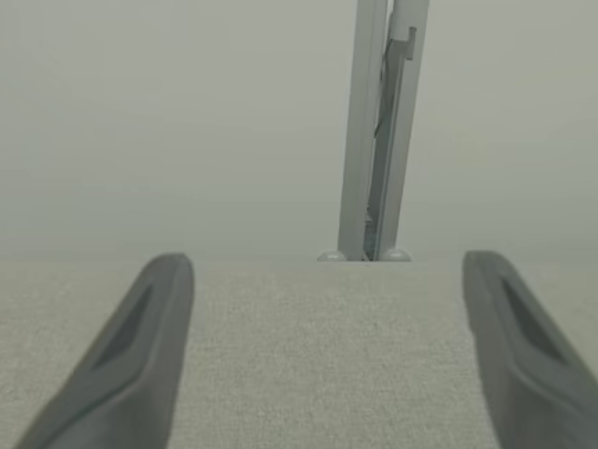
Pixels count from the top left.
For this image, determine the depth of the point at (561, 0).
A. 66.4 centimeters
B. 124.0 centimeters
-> A. 66.4 centimeters
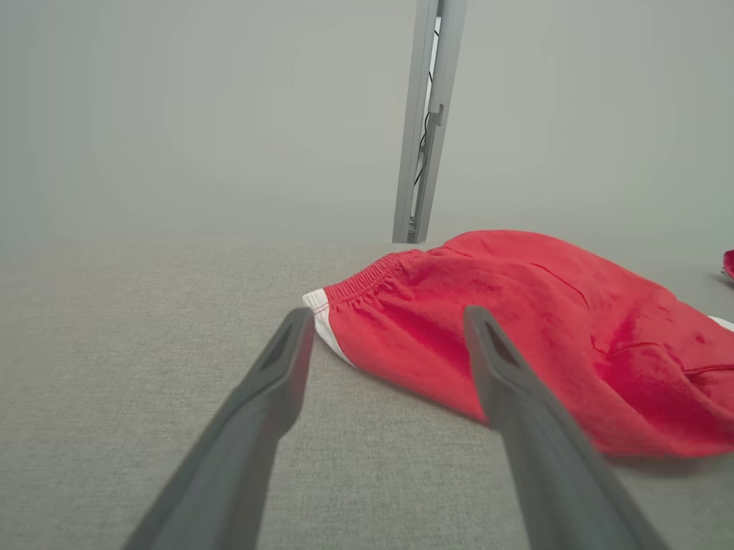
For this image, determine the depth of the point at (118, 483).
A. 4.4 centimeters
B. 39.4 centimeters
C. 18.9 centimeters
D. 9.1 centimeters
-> C. 18.9 centimeters
